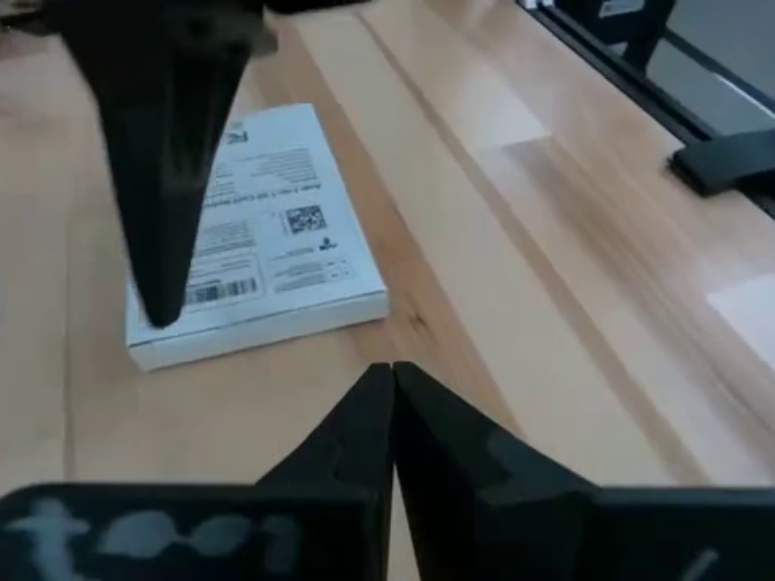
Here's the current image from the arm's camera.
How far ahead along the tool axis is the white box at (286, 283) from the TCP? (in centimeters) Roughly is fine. around 7 cm
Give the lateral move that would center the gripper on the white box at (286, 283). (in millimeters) 32 mm left
